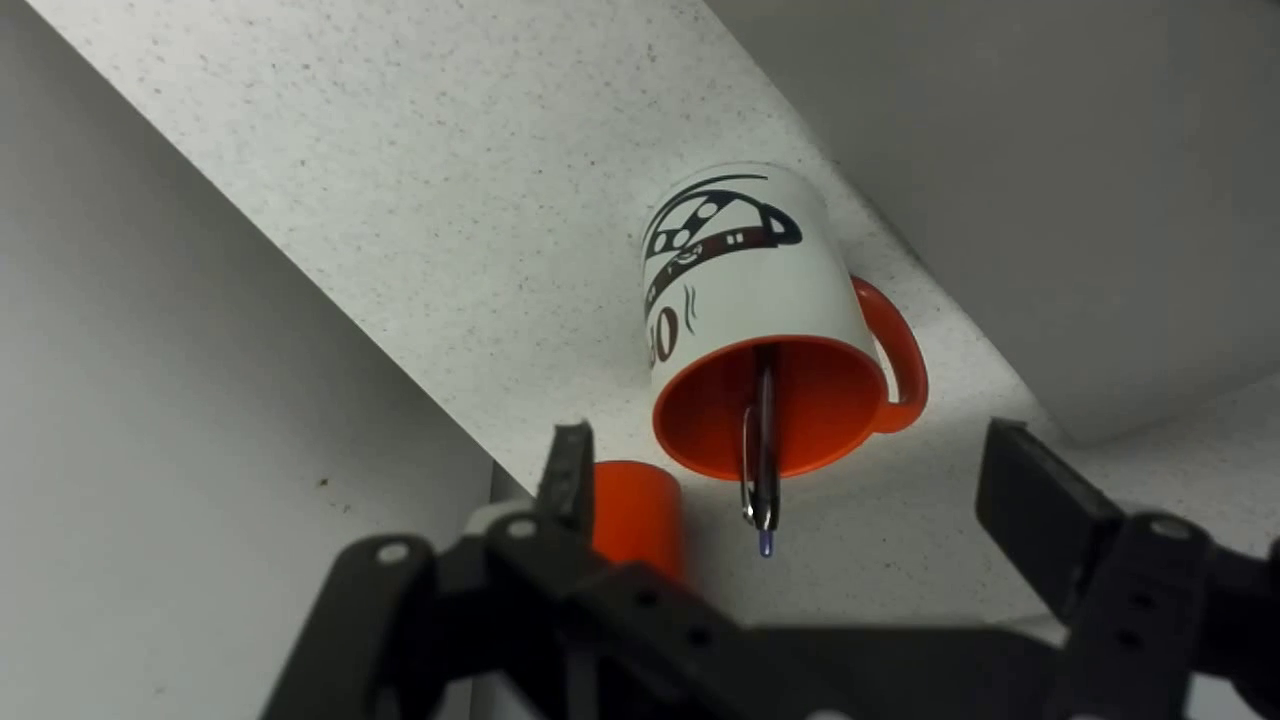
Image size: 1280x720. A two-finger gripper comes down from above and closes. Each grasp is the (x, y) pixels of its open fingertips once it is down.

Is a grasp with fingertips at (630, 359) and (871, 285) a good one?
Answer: Yes

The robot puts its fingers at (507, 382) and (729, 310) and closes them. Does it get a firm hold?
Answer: No

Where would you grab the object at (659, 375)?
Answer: [[640, 371], [879, 329]]

